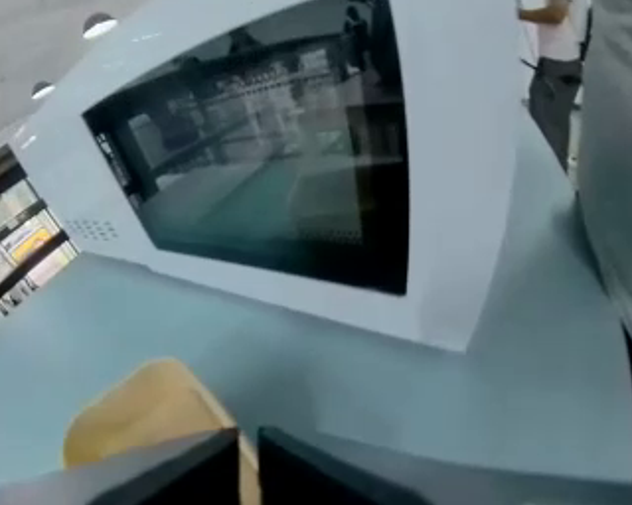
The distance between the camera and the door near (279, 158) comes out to 18.6 cm.
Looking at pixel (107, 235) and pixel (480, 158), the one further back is pixel (107, 235).
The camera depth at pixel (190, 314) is 29.8 cm.
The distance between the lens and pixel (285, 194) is 20.0 cm.
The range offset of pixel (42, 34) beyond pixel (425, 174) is 323.4 cm.
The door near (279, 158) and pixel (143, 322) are 25.4 cm apart.
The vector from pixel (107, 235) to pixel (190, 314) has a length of 20.2 cm.
